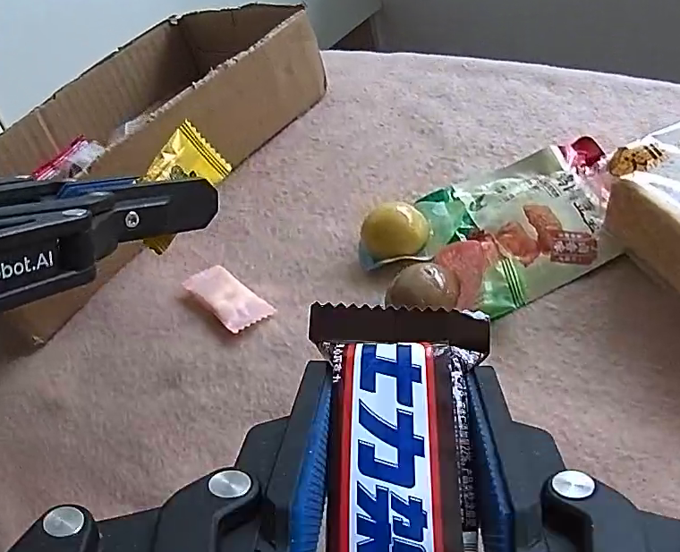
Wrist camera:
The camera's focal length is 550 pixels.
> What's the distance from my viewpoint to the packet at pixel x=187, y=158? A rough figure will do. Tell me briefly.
I'd estimate 8 inches.
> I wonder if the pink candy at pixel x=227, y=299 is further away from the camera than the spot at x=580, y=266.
yes
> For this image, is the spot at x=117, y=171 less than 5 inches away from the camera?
no
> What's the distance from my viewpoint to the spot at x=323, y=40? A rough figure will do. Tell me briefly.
Estimated at 29 inches.
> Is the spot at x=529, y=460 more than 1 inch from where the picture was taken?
yes
